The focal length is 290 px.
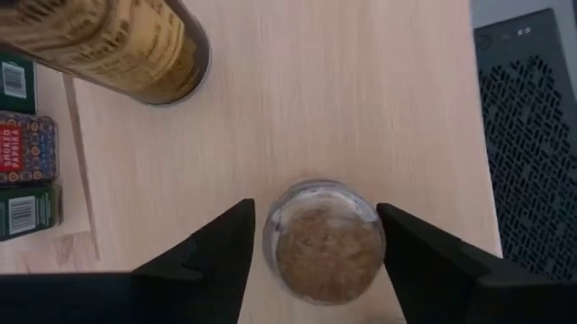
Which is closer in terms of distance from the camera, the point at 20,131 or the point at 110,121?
the point at 110,121

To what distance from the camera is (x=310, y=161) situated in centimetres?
14.1

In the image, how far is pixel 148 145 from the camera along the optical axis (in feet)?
0.465

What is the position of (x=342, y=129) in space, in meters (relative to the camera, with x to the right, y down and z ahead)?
(0.025, -0.017, 0.141)

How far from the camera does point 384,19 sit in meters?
0.139

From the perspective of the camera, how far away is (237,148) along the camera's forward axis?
141mm

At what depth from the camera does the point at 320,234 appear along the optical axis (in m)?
0.082

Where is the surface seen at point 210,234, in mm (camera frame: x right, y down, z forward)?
(-21, 18, 75)

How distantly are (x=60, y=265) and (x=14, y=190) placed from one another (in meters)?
0.094

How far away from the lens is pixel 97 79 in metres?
0.095

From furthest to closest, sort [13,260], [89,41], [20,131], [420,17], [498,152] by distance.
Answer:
[498,152] > [13,260] > [20,131] > [420,17] > [89,41]

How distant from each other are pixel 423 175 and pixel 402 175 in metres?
0.010

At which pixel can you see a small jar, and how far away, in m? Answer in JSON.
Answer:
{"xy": [325, 242], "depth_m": 0.082}

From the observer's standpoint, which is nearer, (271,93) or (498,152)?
(271,93)

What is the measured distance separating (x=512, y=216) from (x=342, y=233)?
525 mm

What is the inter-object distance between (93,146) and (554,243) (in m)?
0.636

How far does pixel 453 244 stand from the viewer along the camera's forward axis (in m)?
0.072

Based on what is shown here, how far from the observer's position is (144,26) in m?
0.085
